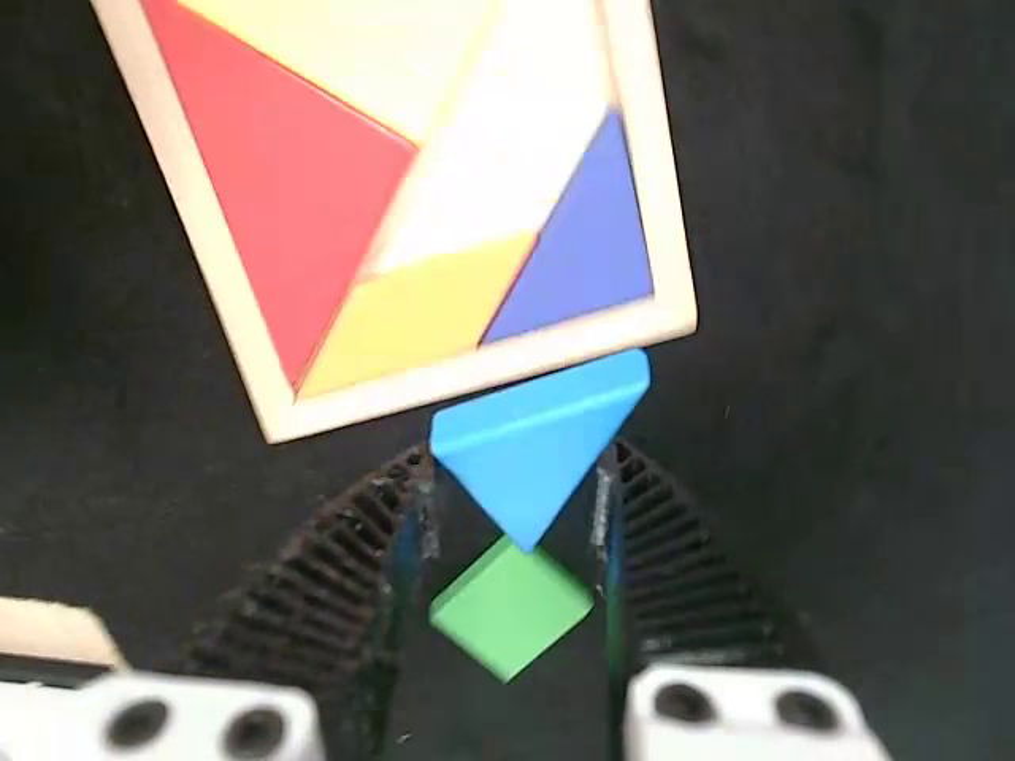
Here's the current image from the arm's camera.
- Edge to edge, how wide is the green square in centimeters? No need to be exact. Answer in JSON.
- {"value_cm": 4}
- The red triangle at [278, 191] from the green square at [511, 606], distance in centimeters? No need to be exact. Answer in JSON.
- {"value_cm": 14}
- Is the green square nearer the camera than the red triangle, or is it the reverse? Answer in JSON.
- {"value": "red triangle"}
